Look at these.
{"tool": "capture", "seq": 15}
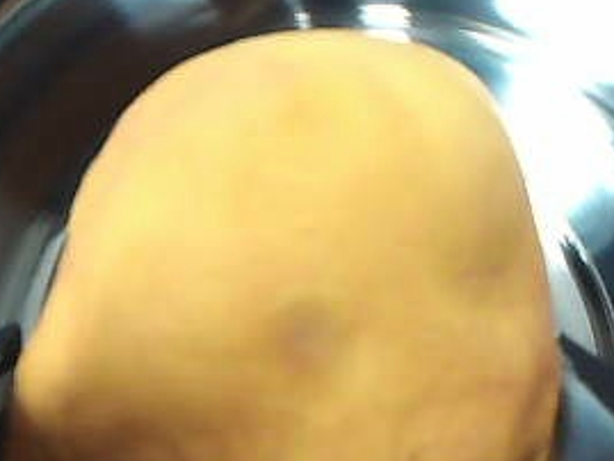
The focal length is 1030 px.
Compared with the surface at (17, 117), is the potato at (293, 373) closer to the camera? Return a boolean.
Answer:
True
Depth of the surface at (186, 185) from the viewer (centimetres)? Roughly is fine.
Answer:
11 cm
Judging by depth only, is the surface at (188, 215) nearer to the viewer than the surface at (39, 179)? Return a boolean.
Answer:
True
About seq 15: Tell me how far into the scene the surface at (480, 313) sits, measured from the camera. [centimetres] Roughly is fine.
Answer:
11 cm
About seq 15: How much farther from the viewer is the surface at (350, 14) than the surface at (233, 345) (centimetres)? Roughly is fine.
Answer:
15 cm
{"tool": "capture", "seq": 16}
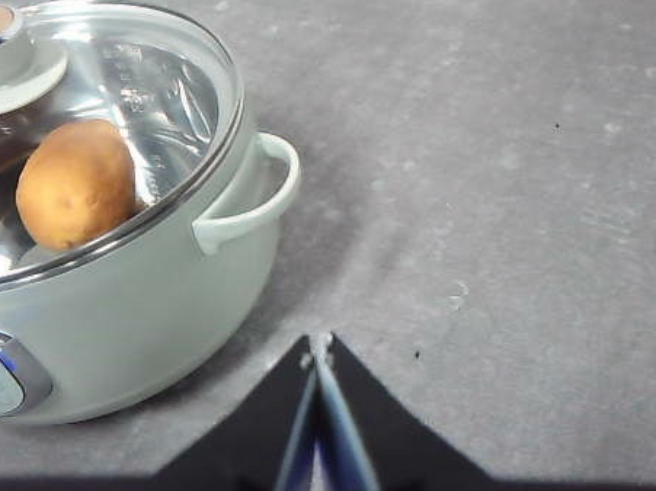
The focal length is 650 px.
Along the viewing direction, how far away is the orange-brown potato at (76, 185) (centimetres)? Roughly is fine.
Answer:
36 cm
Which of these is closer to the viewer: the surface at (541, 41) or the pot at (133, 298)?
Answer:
The pot at (133, 298)
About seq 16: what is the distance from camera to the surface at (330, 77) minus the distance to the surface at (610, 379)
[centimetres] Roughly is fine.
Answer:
22 cm
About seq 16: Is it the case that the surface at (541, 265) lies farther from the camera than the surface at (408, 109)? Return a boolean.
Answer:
False
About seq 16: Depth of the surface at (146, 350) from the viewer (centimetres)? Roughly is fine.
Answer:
34 cm
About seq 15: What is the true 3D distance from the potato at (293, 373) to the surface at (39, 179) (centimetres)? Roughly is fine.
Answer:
18 cm
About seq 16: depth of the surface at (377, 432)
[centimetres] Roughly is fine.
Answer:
9 cm
